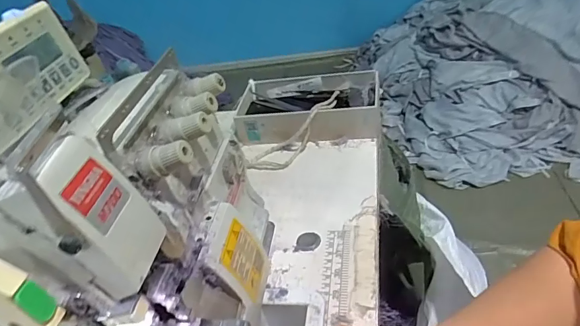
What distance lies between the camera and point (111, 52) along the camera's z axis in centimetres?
67.3

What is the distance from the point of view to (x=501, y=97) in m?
1.604

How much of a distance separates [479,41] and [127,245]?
5.814ft

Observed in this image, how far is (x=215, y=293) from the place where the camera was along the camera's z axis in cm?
34.1

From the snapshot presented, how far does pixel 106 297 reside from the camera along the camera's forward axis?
0.247 metres

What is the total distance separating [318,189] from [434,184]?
43.04 inches

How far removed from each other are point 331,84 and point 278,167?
17.0 cm

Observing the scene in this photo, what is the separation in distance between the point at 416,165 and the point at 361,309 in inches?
48.49

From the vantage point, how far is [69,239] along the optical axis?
216 mm

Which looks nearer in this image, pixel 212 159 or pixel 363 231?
pixel 212 159

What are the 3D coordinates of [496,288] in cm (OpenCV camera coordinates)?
(17.4, 10.5, 35.7)

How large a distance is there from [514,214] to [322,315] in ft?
4.700

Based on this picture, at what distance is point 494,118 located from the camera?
157.9 centimetres

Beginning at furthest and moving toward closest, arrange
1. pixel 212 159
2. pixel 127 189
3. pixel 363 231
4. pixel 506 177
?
pixel 506 177 → pixel 363 231 → pixel 212 159 → pixel 127 189

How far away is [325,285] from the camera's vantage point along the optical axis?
0.424 meters

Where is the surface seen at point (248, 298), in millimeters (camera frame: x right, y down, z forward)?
(-36, 116, 364)

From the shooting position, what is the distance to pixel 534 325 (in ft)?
1.058

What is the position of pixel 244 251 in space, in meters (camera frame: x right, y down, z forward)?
(-0.040, 0.079, 0.380)

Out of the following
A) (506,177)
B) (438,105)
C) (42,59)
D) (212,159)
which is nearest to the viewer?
(42,59)

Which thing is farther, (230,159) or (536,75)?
(536,75)

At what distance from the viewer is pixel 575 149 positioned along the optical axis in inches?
58.45

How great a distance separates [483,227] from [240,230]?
1.484 m

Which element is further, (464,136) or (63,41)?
(464,136)
